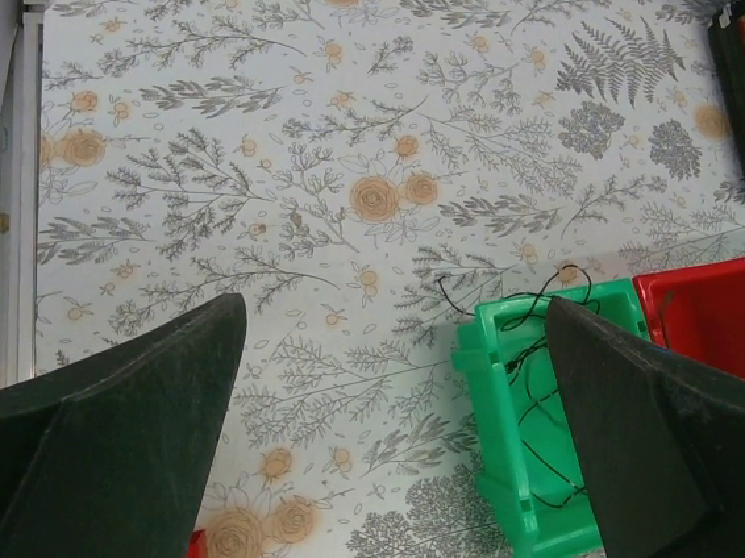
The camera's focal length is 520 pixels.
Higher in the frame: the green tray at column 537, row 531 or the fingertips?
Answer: the fingertips
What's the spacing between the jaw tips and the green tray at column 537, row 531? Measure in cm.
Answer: 23.3
